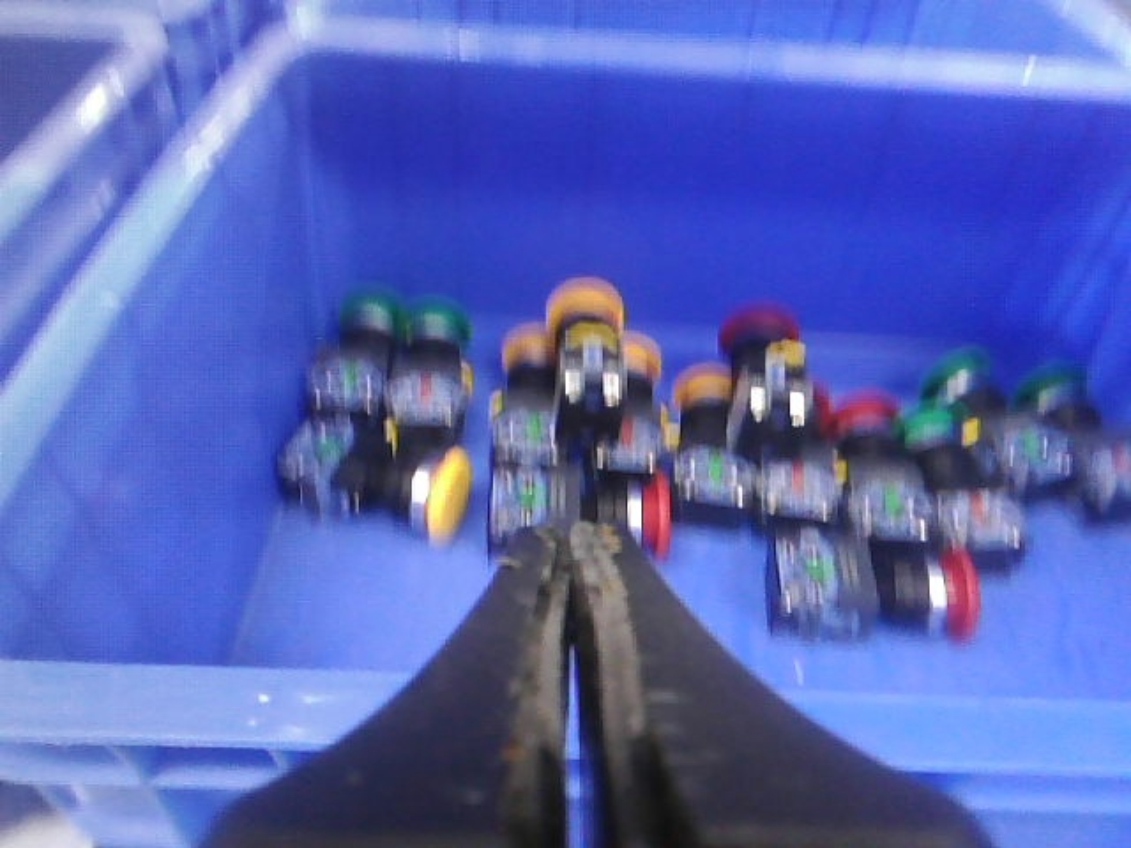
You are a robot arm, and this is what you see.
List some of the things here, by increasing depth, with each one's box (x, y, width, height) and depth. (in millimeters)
1. blue plastic bin: [0, 19, 1131, 829], 282 mm
2. blue plastic bin: [0, 4, 175, 381], 326 mm

